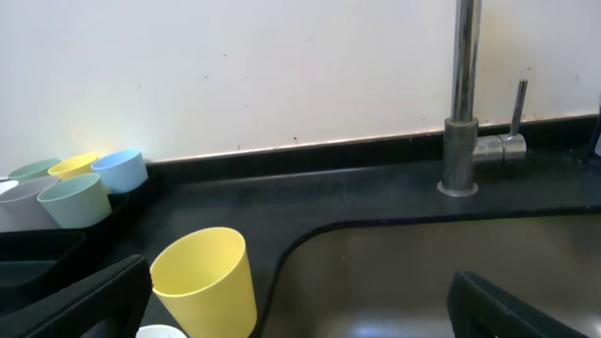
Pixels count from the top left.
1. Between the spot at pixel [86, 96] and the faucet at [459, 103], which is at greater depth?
The spot at pixel [86, 96] lies farther out.
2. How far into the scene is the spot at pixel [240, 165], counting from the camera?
I'd say 0.526 m.
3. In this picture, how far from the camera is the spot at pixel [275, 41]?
I'd estimate 0.451 m.
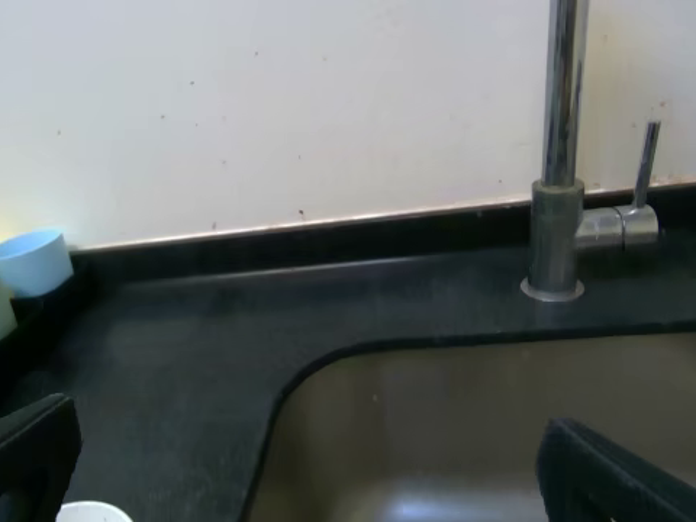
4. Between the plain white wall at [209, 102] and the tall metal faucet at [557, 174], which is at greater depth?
The plain white wall lies farther out.
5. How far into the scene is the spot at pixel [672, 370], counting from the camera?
I'd say 0.376 m.
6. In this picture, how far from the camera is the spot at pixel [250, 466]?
I'd estimate 0.292 m.
